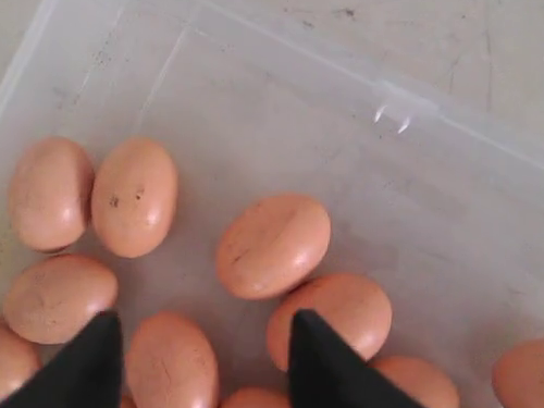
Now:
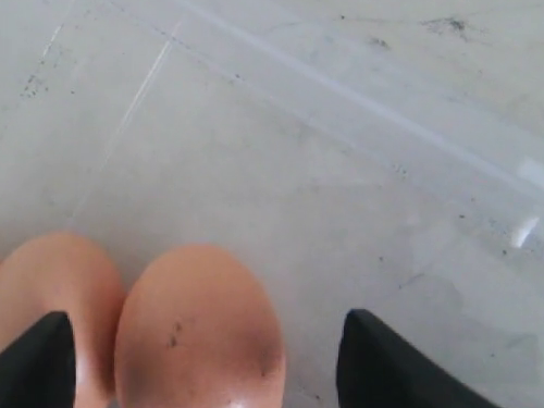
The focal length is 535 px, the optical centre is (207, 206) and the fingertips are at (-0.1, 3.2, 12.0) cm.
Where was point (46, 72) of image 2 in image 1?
[109, 48]
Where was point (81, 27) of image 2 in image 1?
[130, 20]
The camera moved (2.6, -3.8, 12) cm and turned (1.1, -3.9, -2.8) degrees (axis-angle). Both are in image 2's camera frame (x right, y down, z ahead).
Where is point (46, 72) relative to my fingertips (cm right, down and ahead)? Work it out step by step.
Same point in image 1: (109, 48)
Lens distortion: small
Without the rotation = (109, 48) rotated by (-1.1, 3.9, 2.8) degrees = (154, 57)
Disparity in x = 154 - 46 = 108 px
Pixels from centre = 154 - 207 = -53 px
Depth = (focal length × move right - pixels from centre × move ahead) / disparity = (535 × 2.6 - (-53) × 12) / 108 = (1391 - (-636)) / 108 = 2027 / 108 = 18.8 cm
Right of the camera = (x - centre x) × depth / focal length = (46 - 207) × 18.8 / 535 = -5.7 cm
Down from the camera = (y - centre y) × depth / focal length = (72 - 206) × 18.8 / 535 = -4.7 cm
Offset = (right, down, depth) - fingertips = (-5.7, -4.7, 18.8) - (-0.1, 3.2, 12.0) = (-5.6, -7.9, 6.8) cm
Is that point where the fingertips would close? no
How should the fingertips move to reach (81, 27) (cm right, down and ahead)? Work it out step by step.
Same point in image 1: (130, 20)
Lens distortion: small
Without the rotation = (130, 20) rotated by (-1.1, 3.9, 2.8) degrees = (176, 30)
Disparity in x = 176 - 81 = 95 px
Pixels from centre = 176 - 207 = -31 px
Depth = (focal length × move right - pixels from centre × move ahead) / disparity = (535 × 2.6 - (-31) × 12) / 95 = (1391 - (-372)) / 95 = 1763 / 95 = 18.6 cm
Right of the camera = (x - centre x) × depth / focal length = (81 - 207) × 18.6 / 535 = -4.4 cm
Down from the camera = (y - centre y) × depth / focal length = (27 - 206) × 18.6 / 535 = -6.2 cm
Offset = (right, down, depth) - fingertips = (-4.4, -6.2, 18.6) - (-0.1, 3.2, 12.0) = (-4.3, -9.4, 6.6) cm
Is that point where the fingertips would close? no
